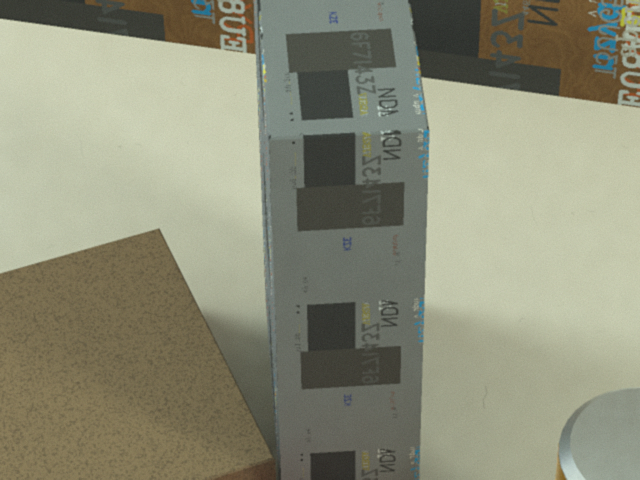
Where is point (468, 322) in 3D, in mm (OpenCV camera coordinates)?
(69, 38, 1077)

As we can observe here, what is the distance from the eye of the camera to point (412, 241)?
858mm

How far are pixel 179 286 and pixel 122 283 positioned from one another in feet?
0.083

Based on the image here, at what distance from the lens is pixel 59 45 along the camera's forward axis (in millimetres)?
1221

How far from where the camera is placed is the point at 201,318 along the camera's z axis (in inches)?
39.92

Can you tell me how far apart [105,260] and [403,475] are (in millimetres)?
179

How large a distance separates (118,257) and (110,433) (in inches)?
4.05

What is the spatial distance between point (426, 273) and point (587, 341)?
85 mm

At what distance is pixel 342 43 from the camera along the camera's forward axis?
0.853 metres

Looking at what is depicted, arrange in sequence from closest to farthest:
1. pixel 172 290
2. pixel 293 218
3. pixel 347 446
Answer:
pixel 293 218
pixel 347 446
pixel 172 290

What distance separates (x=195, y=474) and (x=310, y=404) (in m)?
0.066

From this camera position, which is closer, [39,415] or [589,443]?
[589,443]

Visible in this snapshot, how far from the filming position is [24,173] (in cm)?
115.2

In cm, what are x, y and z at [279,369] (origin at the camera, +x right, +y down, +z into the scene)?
(-1.6, 5.0, 90.2)

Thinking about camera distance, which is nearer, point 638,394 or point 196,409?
point 638,394

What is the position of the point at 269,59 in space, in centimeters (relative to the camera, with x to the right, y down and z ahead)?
(-1.8, -6.6, 84.7)

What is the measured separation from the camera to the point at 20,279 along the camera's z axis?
103.2cm

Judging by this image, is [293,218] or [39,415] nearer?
[293,218]

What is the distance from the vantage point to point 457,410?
1039mm

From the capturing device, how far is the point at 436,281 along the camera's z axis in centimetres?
109.6

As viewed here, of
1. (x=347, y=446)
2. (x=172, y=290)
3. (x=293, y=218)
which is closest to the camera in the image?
(x=293, y=218)

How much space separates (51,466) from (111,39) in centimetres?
33.4

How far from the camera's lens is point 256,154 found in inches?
45.66
